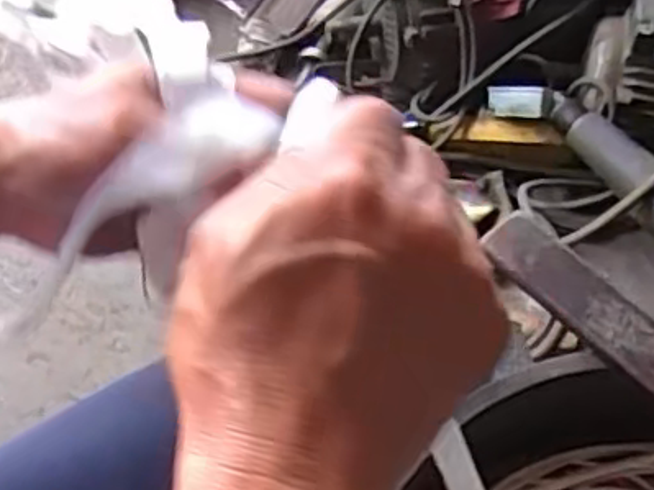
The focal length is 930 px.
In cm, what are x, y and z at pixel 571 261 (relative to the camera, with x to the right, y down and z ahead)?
(13.7, 0.9, 52.1)

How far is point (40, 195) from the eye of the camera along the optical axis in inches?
14.25

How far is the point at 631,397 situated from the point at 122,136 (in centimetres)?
31.5

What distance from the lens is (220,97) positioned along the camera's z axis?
348 mm

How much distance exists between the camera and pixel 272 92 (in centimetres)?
35.4

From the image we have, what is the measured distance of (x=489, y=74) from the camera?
1.06 m

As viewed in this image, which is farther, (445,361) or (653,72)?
(653,72)

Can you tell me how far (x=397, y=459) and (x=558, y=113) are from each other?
2.778 ft

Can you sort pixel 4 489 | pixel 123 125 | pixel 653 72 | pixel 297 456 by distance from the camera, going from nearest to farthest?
pixel 297 456 < pixel 123 125 < pixel 4 489 < pixel 653 72

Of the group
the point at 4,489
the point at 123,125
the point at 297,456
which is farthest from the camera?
the point at 4,489

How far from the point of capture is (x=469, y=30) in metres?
1.07

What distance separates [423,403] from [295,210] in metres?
0.06

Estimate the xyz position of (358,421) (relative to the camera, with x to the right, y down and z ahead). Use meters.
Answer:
(0.008, 0.046, 0.243)

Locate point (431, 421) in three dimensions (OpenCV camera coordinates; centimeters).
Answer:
(2.8, 4.8, 25.4)

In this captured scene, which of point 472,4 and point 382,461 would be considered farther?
point 472,4

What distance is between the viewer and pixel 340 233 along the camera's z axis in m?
0.24

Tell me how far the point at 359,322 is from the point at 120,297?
82.4 cm

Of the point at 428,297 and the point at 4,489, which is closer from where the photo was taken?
the point at 428,297

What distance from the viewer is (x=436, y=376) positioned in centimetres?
25.3

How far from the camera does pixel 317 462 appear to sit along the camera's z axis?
238 millimetres

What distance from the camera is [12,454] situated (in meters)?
0.49

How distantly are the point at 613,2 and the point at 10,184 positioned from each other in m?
0.94

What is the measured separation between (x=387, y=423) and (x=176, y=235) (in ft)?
0.46
